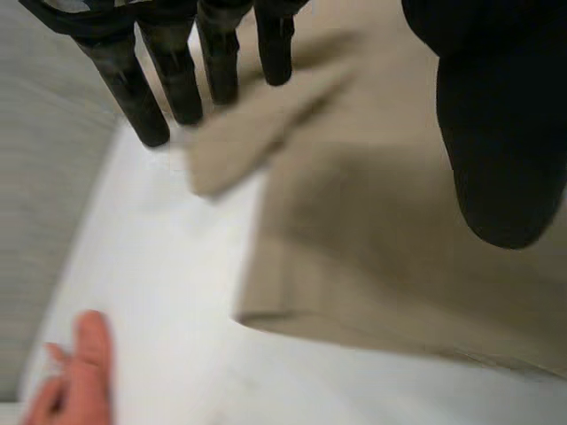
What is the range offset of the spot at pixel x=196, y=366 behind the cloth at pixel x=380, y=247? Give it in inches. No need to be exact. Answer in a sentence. From the camera, the spot at pixel x=196, y=366 is more distant than the cloth at pixel x=380, y=247 by 4 inches.
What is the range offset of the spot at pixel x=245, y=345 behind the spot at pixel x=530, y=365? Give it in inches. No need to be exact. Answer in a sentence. From the camera, the spot at pixel x=245, y=345 is more distant than the spot at pixel x=530, y=365 by 5 inches.
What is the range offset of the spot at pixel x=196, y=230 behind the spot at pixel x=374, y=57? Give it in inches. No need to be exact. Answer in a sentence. From the camera, the spot at pixel x=196, y=230 is more distant than the spot at pixel x=374, y=57 by 4 inches.
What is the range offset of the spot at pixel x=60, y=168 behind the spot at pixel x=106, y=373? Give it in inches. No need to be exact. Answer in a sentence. From the camera, the spot at pixel x=60, y=168 is more distant than the spot at pixel x=106, y=373 by 10 inches.
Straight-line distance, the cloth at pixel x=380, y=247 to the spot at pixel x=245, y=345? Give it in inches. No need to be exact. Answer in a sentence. Going straight from the cloth at pixel x=380, y=247 to the spot at pixel x=245, y=345 covers 5 inches.
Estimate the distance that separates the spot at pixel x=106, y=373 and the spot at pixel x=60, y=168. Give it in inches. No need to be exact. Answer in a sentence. The 3D distance between the spot at pixel x=106, y=373 and the spot at pixel x=60, y=168 comes to 17 inches.
